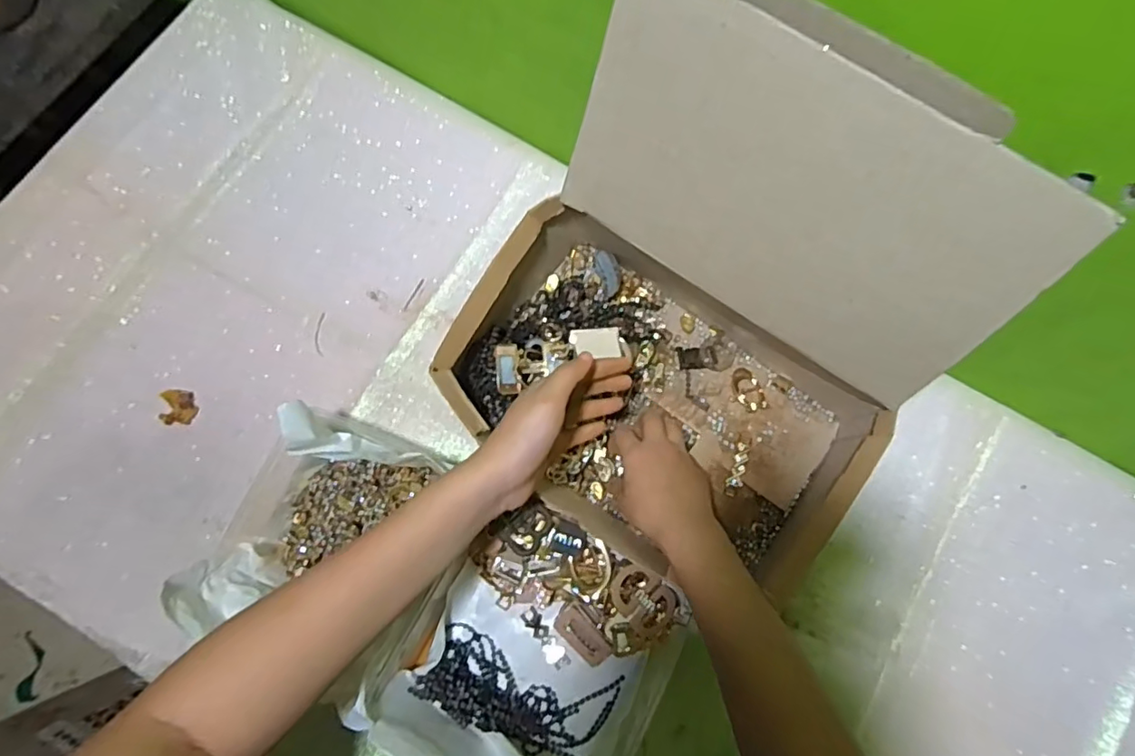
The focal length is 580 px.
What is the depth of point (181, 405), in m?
0.558
